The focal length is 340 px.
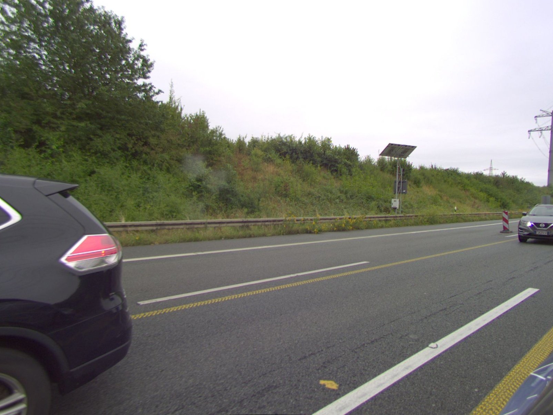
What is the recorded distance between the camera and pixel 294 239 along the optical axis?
44.9 feet

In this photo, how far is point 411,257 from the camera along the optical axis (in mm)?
9697

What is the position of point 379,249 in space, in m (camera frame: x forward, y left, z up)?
(11.27, -3.34, -1.30)

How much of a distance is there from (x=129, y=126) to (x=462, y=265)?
17.1m

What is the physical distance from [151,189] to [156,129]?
4.86 meters

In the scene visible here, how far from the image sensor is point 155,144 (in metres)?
18.9

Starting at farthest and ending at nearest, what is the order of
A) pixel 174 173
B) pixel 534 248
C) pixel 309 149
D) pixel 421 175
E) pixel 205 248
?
pixel 421 175 → pixel 309 149 → pixel 174 173 → pixel 534 248 → pixel 205 248

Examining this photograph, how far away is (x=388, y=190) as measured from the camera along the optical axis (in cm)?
3672

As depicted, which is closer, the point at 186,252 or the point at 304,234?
the point at 186,252

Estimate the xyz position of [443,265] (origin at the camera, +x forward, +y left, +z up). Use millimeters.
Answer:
(8275, -3947, -1330)

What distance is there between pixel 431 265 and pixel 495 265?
1.53 meters

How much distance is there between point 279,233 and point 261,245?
4453 millimetres

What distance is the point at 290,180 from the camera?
24872mm

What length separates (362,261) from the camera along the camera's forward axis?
28.8 feet

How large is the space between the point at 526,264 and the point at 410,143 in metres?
20.6

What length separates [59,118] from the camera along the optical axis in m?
18.0

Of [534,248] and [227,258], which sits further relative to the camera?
[534,248]

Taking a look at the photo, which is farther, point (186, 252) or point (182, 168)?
point (182, 168)

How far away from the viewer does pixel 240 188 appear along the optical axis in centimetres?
2114

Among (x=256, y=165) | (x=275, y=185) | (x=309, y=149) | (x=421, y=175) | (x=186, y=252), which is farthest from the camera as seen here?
(x=421, y=175)

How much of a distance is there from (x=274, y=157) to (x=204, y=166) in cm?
848

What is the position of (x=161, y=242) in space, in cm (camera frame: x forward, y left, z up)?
(1236, 419, -122)

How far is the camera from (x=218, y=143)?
23.8 metres
